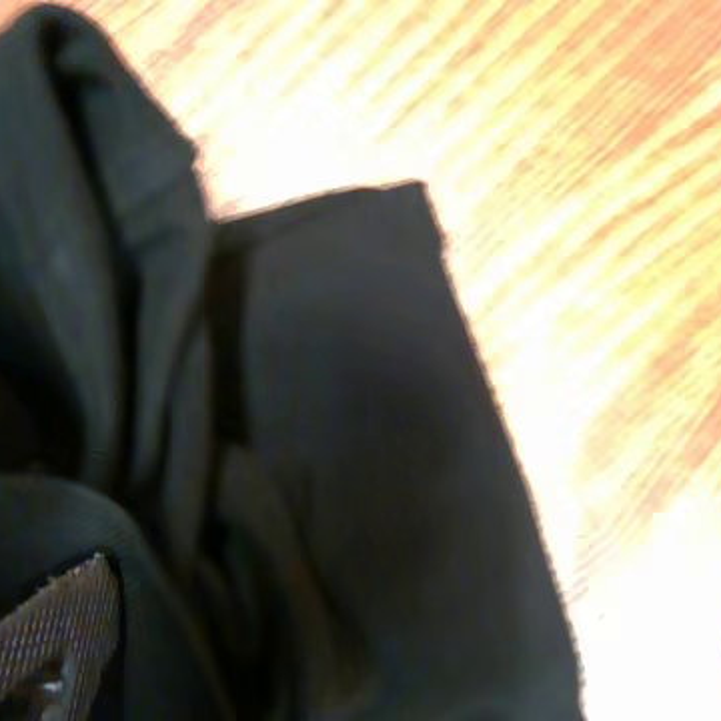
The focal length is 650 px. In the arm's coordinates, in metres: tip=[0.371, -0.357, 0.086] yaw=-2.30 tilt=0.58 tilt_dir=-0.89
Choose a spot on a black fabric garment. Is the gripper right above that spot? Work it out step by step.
Black fabric garment: pixel (105, 373)
Going straight down, the gripper lands at: (395, 519)
Offset right in the image ≈ -0.069 m
Offset up in the image ≈ 0.036 m
Image right, in the arm's axes = (cos(yaw), sin(yaw)) = (cos(-2.30), sin(-2.30)) = (-0.666, -0.746)
Image up, in the arm's axes = (-sin(yaw), cos(yaw)) = (0.746, -0.666)
Move = offset right × image right + offset up × image up = -0.069 × (-0.666, -0.746) + 0.036 × (0.746, -0.666) = (0.073, 0.027) m
Target = tip + move = (0.371, -0.357) + (0.073, 0.027) = (0.444, -0.330) m
Distance to move = √(0.073² + 0.027²) = 0.078 m
Lined up (within 0.02 m)? 0.078 ≥ 0.02, so no
